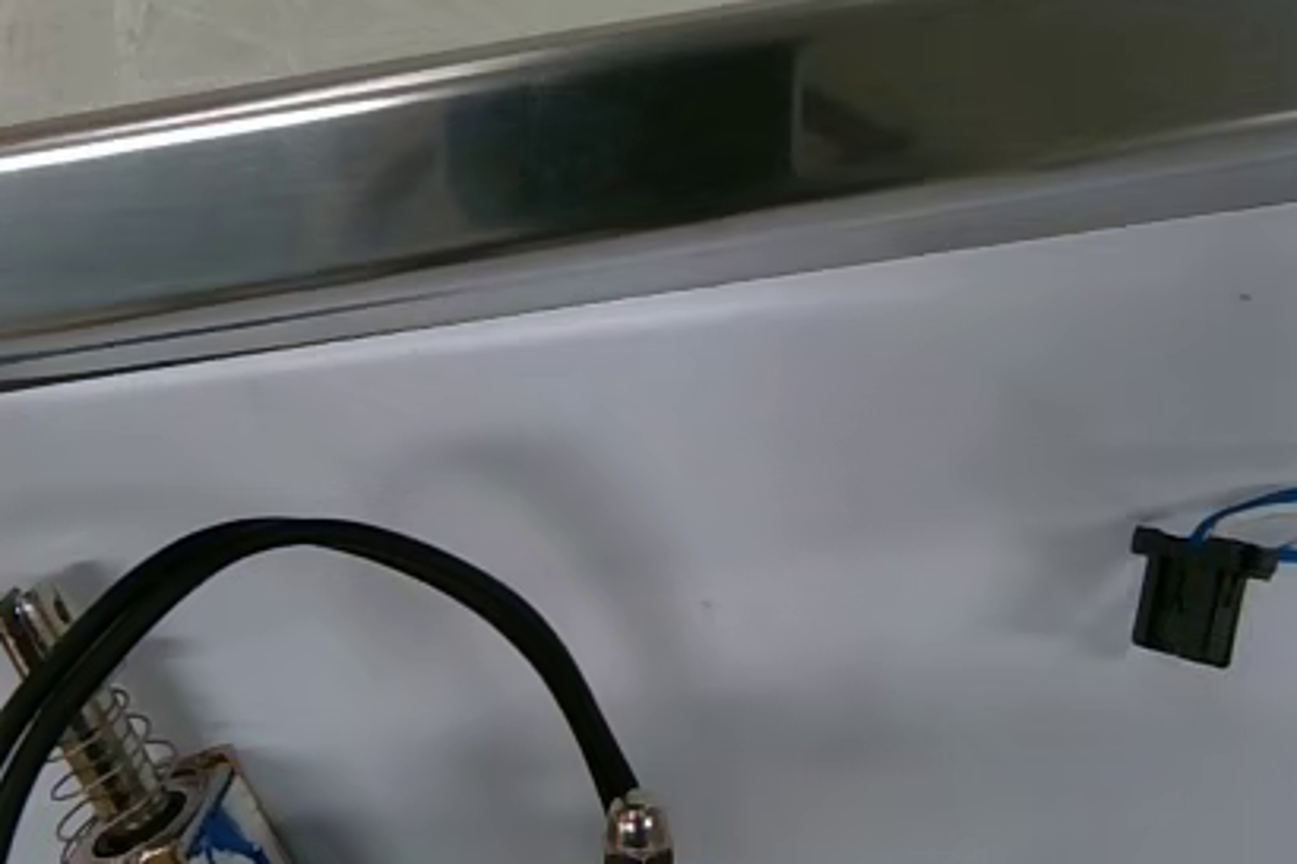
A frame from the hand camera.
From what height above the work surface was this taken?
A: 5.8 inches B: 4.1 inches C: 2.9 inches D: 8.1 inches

B

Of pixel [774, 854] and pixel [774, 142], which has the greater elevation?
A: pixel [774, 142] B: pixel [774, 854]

A

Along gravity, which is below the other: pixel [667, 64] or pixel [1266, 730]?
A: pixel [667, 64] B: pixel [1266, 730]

B

